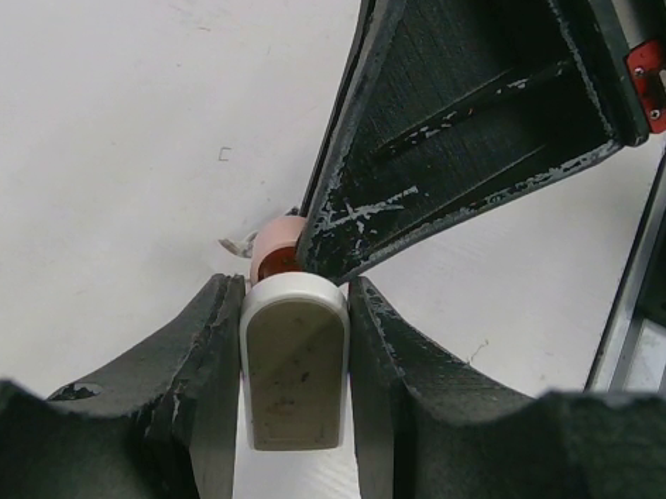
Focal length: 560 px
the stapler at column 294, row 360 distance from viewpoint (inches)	5.2
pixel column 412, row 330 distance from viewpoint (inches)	4.2
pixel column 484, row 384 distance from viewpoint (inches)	3.2
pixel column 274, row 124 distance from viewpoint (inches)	18.3
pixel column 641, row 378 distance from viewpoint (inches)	15.6
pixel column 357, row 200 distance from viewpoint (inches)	5.5
